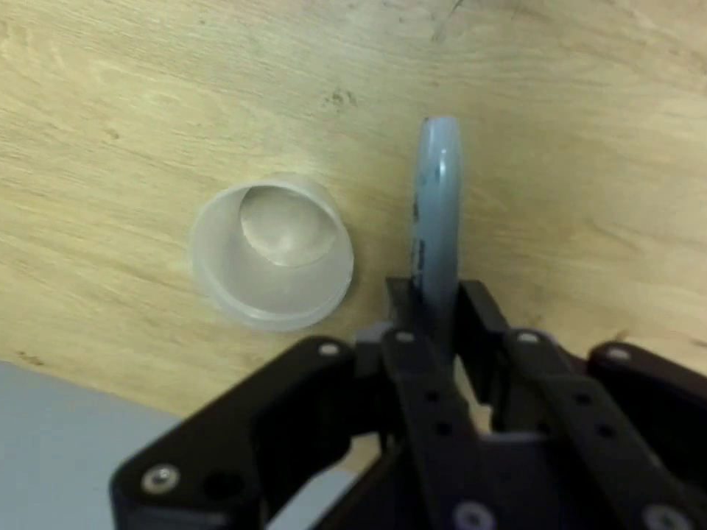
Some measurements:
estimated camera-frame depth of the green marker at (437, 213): 155 mm.
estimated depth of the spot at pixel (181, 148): 429 mm.
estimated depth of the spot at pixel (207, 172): 436 mm.
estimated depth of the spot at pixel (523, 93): 397 mm.
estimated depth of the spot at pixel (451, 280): 157 mm.
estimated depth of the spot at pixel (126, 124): 424 mm.
